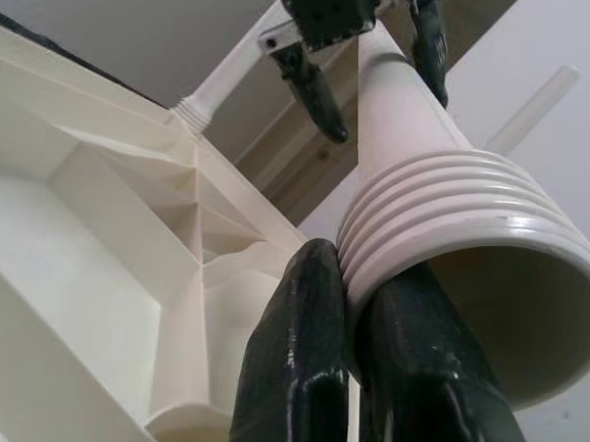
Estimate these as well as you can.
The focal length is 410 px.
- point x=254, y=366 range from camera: 64mm
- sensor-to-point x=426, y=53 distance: 225mm
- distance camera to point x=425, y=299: 60mm
